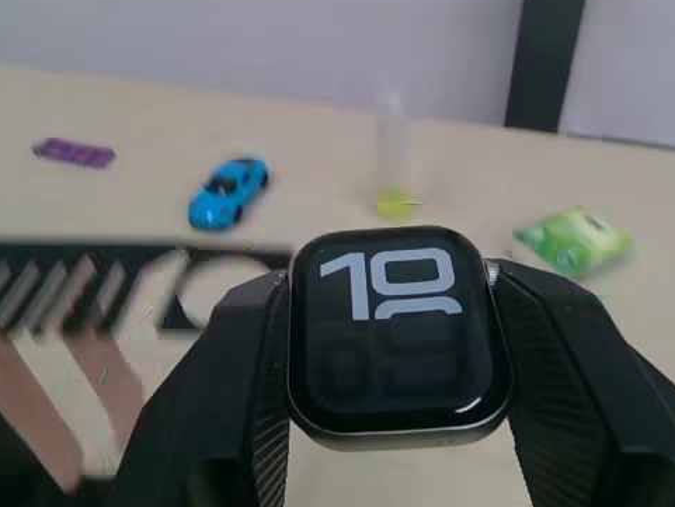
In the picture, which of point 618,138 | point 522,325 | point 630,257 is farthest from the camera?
point 618,138

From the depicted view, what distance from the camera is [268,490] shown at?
0.067 metres

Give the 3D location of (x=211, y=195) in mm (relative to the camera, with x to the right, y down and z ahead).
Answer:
(-113, -52, 495)

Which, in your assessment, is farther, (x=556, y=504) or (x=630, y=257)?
(x=630, y=257)

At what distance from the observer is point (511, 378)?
0.086 meters

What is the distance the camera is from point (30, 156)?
1.981 ft

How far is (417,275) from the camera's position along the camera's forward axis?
9.7 cm

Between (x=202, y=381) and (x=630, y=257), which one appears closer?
(x=202, y=381)

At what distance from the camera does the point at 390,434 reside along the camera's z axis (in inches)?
3.33

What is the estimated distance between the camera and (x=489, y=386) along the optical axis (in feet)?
0.278

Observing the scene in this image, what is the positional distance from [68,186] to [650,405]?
589 millimetres

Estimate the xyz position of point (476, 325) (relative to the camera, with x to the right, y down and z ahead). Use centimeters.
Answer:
(2.2, 1.1, 9.0)

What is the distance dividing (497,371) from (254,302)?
38mm

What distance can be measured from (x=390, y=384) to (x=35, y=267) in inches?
4.86

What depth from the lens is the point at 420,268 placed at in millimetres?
98

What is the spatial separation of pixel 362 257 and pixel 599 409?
0.160 feet

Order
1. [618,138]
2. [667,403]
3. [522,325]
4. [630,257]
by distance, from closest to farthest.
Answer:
[667,403] < [522,325] < [630,257] < [618,138]

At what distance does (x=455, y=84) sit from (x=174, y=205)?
0.503 m

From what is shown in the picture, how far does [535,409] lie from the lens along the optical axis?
79 millimetres

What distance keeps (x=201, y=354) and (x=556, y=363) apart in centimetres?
4.5

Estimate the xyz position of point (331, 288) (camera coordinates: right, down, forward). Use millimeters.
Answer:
(-1, 6, 98)

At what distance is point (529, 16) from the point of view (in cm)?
69.4
